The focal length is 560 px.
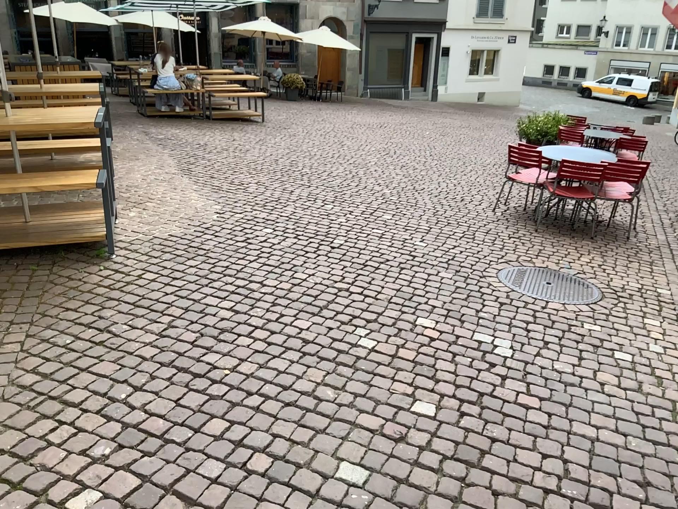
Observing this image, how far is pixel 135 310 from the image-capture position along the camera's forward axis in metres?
3.31

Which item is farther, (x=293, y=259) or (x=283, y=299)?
(x=293, y=259)

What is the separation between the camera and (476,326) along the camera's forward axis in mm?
3514

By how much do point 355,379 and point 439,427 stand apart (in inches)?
19.9

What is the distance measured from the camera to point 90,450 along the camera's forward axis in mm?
2154

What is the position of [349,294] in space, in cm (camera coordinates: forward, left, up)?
(378, -11, -26)

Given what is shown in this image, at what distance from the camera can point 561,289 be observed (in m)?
4.21

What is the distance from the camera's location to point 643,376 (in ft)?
10.3

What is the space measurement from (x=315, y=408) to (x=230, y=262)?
1.91 m

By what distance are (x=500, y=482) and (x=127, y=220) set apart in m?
3.94

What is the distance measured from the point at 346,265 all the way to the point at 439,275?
0.70 metres

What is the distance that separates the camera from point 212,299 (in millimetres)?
3547

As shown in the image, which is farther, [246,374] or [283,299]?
[283,299]

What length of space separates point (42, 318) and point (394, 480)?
2.10 meters

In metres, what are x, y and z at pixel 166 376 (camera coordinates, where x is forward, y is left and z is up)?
(2.66, 0.78, -0.57)

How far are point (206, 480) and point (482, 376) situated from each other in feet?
5.00

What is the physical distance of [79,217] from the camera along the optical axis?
369cm

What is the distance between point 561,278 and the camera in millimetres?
4398

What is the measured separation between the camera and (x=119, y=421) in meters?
2.34

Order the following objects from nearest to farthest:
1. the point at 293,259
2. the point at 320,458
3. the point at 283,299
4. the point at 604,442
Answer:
1. the point at 320,458
2. the point at 604,442
3. the point at 283,299
4. the point at 293,259

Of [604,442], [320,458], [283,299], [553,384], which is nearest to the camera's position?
[320,458]

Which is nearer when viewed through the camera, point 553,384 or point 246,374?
point 246,374

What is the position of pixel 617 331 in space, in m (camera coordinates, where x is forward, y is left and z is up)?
(3.68, -1.85, -0.50)
